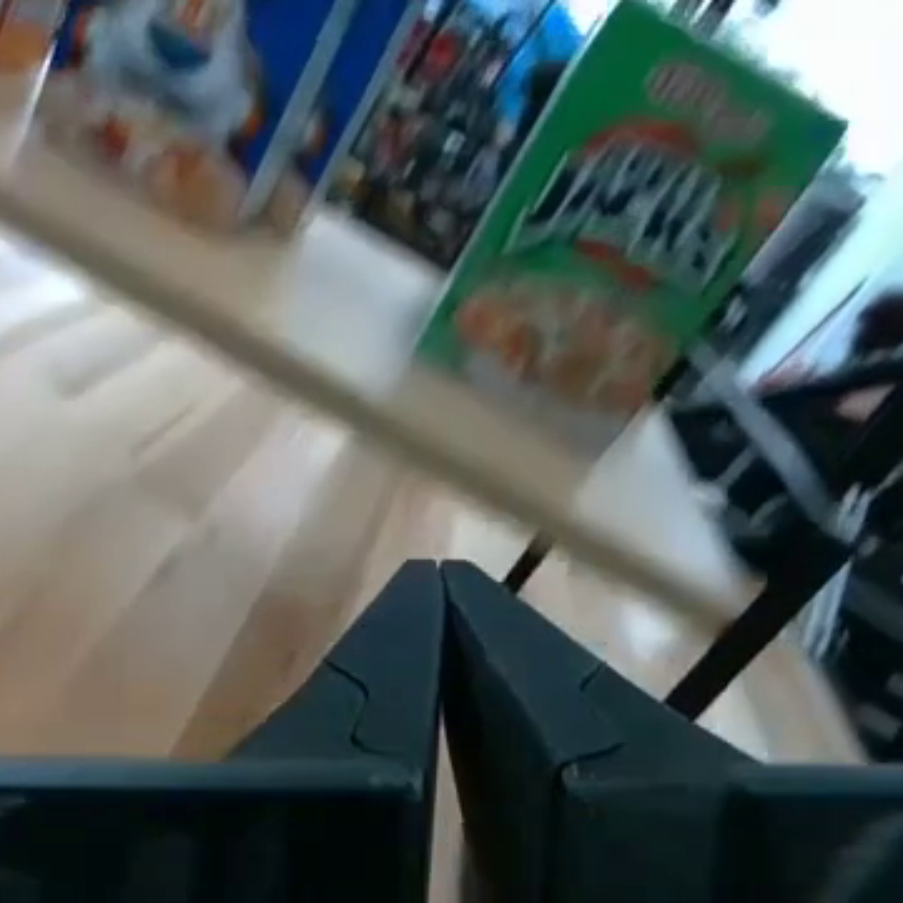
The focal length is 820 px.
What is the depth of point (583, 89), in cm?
23.2
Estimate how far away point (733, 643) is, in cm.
22.3
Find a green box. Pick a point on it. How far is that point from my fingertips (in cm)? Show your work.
Where the fingertips would meet: at (446, 601), depth ~ 11.0 cm
Green box: at (638, 224), depth ~ 24.3 cm
Forward = object depth - fingertip depth = 24.3 - 11.0 = 13.3 cm
Right of the fingertips ~ 7.0 cm
Down from the fingertips ~ -9.0 cm
Straight-line distance = sqrt(forward**2 + right**2 + down**2) = sqrt(13.3**2 + 7.0**2 + (-9.0)**2) = 17.5 cm
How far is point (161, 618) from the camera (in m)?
0.334
